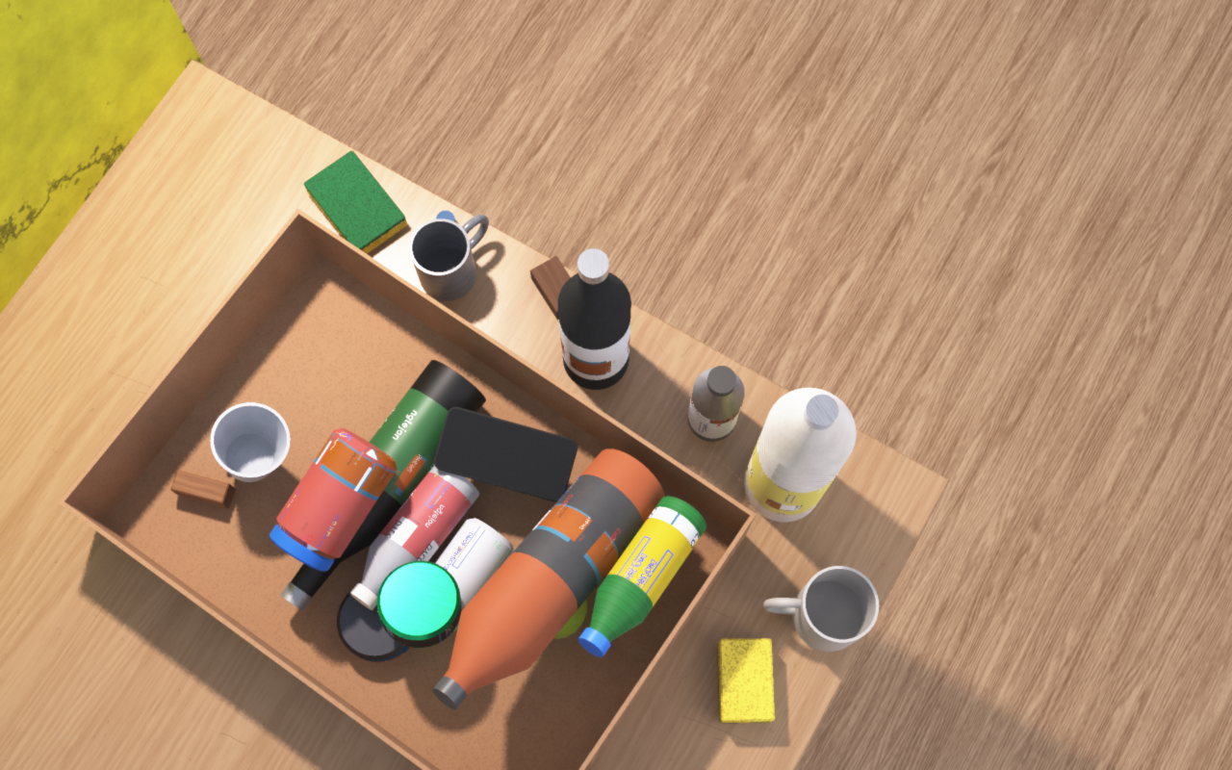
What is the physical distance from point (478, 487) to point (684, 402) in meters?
0.253

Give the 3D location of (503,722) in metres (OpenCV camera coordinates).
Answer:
(-0.120, 0.361, 1.544)

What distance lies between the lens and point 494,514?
160.8 centimetres

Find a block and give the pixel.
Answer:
(550, 281)

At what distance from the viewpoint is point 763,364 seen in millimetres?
2497

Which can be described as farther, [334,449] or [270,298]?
[270,298]

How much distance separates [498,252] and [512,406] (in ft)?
0.624

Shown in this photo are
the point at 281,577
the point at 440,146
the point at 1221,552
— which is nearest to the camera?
the point at 281,577

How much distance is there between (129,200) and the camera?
1.716m

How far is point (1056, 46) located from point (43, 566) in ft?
6.519

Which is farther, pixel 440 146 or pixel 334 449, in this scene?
pixel 440 146

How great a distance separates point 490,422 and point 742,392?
0.890 ft

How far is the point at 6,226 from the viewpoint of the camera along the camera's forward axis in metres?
1.597

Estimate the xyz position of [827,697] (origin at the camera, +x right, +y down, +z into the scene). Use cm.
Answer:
(22.8, 33.7, 155.6)

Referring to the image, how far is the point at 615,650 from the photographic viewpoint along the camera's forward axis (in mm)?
1566

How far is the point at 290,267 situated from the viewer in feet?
5.398

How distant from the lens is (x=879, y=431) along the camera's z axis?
2.464m

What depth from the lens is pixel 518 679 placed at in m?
1.557
